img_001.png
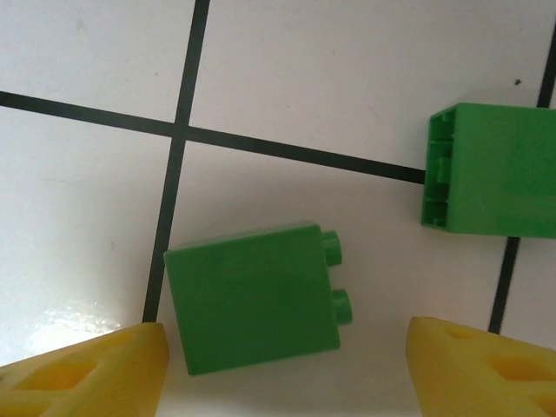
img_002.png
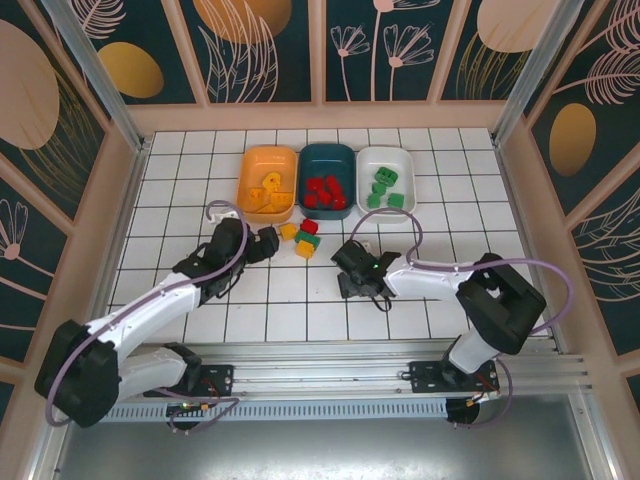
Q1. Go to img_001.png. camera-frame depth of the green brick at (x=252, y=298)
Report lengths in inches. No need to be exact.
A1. 3 inches

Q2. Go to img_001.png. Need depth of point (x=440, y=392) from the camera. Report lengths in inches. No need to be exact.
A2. 3 inches

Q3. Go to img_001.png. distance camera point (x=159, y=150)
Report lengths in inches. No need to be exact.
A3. 4 inches

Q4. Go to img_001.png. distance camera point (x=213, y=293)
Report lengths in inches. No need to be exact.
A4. 3 inches

